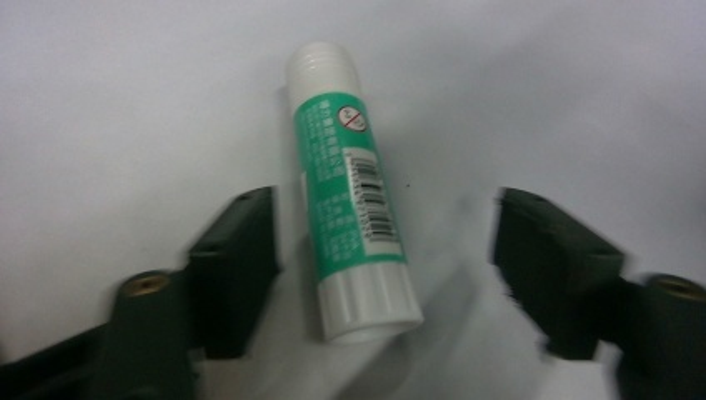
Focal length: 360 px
Give me the width of the green-and-white glue stick at (353, 214), please. [m]

0.023

Estimate the physical length of the green-and-white glue stick at (353, 214) from the picture. [m]

0.097

